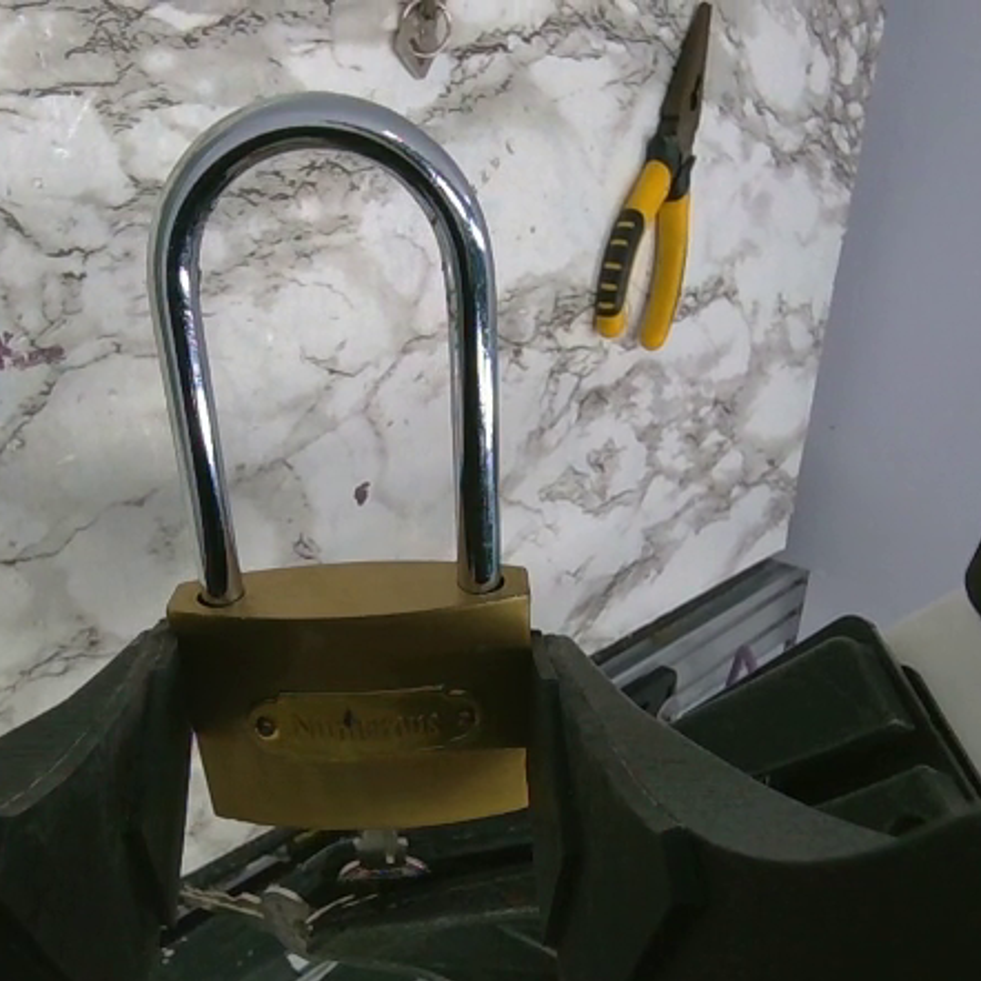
If the tiny silvery metal key at pixel [425, 32] and the brass padlock at pixel [356, 689] were towed in a line straight toward the camera, would the brass padlock at pixel [356, 689] be in front?

yes

To find the steel shackle at pixel [311, 120] in a copy of this photo flipped top-to-bottom, should you look on the right or left?

left

